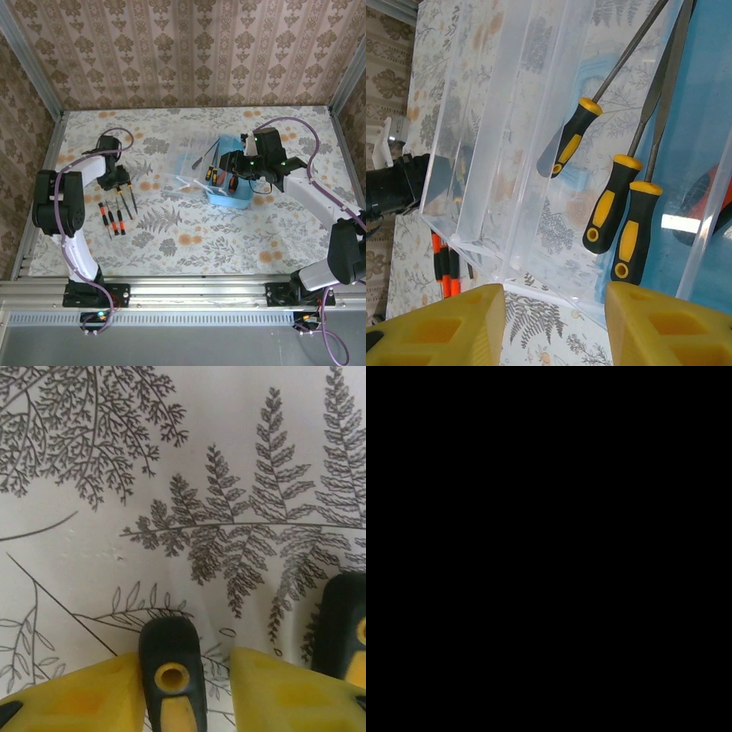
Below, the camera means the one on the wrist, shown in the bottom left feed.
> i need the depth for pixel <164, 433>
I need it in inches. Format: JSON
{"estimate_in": 3.2}
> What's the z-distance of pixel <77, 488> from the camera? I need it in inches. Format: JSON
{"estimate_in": 3.3}
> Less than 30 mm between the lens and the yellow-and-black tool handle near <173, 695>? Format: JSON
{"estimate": false}
